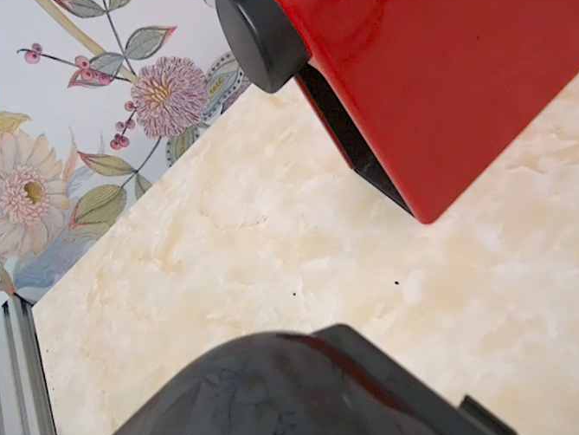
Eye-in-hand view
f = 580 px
Prompt: Camera distance of pixel (458,190)?
Response: 40.7 centimeters.

Prompt: Determine whether the red coffee machine at pixel (438,5) or pixel (267,386) is closer to the camera.
Response: That's pixel (267,386).

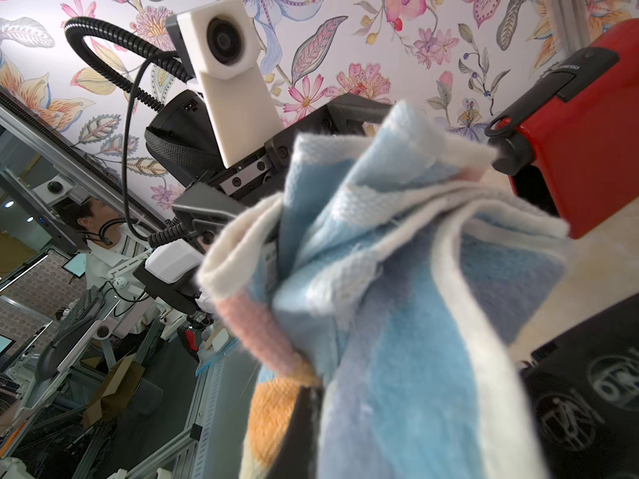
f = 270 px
Prompt: Camera distance of pixel (466,31)?
Response: 58.2 centimeters.

Prompt: Determine whether pixel (629,145) or pixel (205,395) is closer to the camera.
Response: That's pixel (629,145).

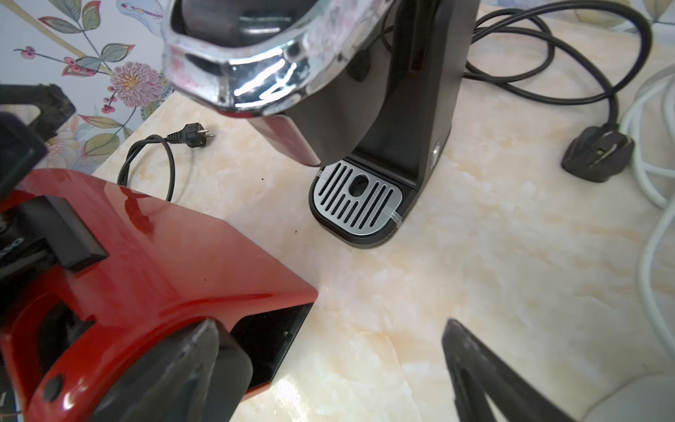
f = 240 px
Prompt: Camera distance of the red machine at pixel (146,262)?
Response: 13.2 centimeters.

Prompt: Determine whether pixel (579,388) or the plug at pixel (598,153) is closer to the camera.
Response: That's pixel (579,388).

